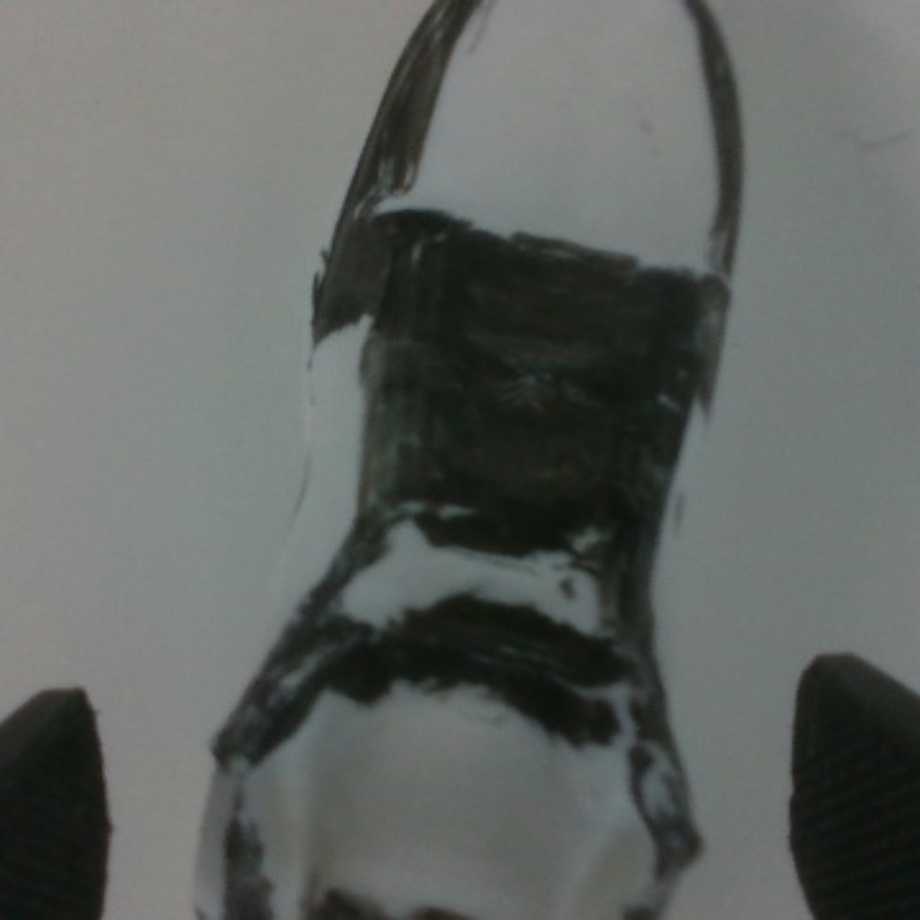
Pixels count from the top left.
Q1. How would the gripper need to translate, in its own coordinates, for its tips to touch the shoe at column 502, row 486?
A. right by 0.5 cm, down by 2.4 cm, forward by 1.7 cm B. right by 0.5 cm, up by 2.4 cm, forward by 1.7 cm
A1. B. right by 0.5 cm, up by 2.4 cm, forward by 1.7 cm

